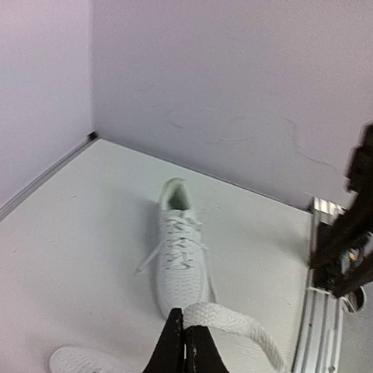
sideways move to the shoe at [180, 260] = Left: 1.5 centimetres
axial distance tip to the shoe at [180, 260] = 28.2 centimetres
